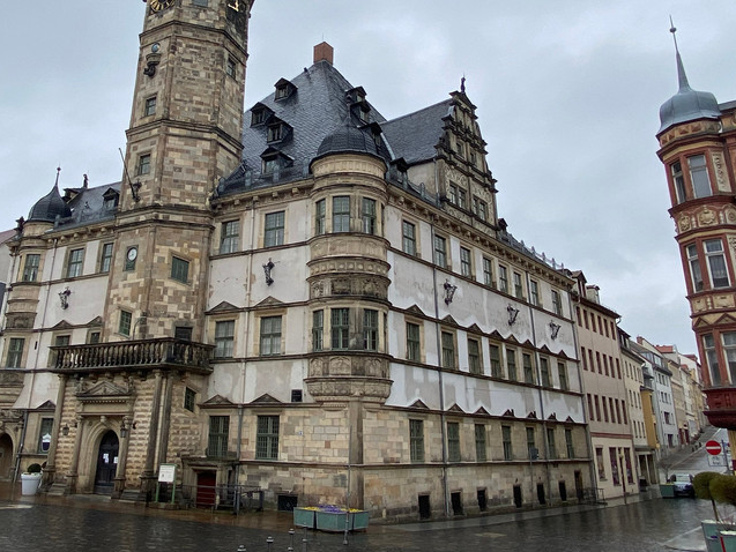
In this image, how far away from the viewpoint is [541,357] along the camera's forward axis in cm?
4136

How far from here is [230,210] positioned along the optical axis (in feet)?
102

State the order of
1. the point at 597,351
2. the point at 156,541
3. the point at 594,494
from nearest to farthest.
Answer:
the point at 156,541 < the point at 594,494 < the point at 597,351

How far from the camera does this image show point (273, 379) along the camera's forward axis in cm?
2788

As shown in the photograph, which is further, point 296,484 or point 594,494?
point 594,494

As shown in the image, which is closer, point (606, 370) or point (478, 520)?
point (478, 520)

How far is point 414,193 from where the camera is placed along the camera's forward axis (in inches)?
1219

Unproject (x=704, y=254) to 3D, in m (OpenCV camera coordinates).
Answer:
(11.55, -0.84, 24.10)

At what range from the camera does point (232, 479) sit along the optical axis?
27471mm

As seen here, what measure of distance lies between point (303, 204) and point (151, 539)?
50.5 feet

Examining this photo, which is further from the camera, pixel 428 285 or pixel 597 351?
pixel 597 351

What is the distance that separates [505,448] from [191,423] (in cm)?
1596

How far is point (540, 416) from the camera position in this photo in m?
39.3

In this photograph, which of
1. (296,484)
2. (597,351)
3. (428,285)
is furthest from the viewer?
(597,351)

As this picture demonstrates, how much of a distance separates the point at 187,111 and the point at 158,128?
1.74 metres

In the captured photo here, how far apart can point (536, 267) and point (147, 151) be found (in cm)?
2510

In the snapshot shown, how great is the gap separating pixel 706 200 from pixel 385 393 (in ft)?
44.2

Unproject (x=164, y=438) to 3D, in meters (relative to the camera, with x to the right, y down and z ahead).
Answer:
(-8.52, 6.70, 27.64)

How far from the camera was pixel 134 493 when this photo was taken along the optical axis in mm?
27132

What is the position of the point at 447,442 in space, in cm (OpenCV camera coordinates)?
(339, 723, 3044)

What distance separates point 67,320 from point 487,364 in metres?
22.3

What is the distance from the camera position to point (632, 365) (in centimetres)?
6925

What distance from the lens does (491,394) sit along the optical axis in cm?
3469
